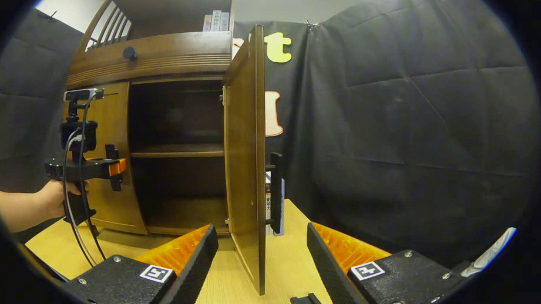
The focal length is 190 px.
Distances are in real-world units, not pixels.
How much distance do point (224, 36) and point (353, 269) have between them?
593 millimetres

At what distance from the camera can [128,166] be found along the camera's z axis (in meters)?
0.407

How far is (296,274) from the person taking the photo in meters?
0.456

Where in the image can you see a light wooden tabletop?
[230, 296]

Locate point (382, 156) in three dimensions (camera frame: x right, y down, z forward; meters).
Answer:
(0.435, 0.025, 0.647)

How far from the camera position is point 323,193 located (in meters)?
0.948

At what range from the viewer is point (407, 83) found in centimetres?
51.9

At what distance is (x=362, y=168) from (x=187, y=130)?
0.769 meters

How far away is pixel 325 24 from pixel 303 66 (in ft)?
1.284

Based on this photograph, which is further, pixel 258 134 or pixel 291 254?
pixel 291 254

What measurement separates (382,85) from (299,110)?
664 millimetres

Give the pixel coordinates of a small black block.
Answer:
(308,303)

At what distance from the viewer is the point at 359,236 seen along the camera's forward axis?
0.697m

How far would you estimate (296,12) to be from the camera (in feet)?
3.824

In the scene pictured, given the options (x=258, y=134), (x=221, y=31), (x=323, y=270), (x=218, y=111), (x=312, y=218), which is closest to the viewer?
(x=323, y=270)

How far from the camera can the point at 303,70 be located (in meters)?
1.219

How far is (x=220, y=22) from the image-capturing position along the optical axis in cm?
62.0

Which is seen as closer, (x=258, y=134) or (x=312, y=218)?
(x=258, y=134)

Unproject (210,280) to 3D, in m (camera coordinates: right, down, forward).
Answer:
(-0.163, 0.424, 0.403)
